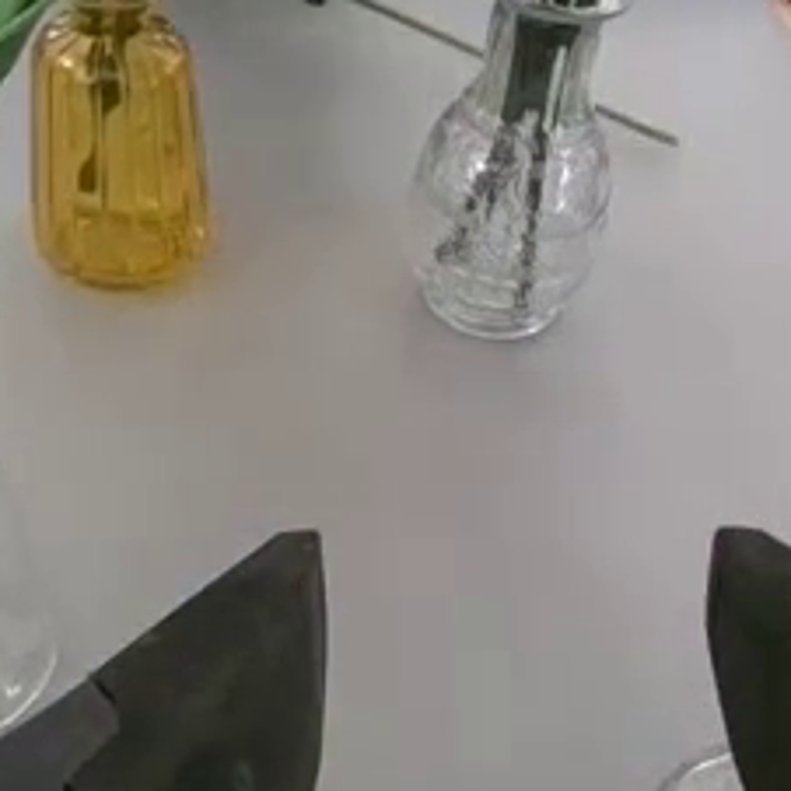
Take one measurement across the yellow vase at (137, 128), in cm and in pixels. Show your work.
Real span: about 5.8 cm
Edge pixels: (33, 139), (196, 123)
Span in the image = sqrt((196 - 33)^2 + (139 - 123)^2) = 164 px
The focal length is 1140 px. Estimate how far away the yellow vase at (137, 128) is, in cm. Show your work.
Depth = focal length * real span / span in the image = 1140 * 5.8 / 164 = 40.3 cm
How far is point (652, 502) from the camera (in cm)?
38.8
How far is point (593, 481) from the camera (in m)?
0.391
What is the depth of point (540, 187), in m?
0.395
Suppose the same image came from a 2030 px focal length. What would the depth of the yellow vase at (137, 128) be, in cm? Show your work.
Depth = focal length * real span / span in the image = 2030 * 5.8 / 164 = 71.8 cm
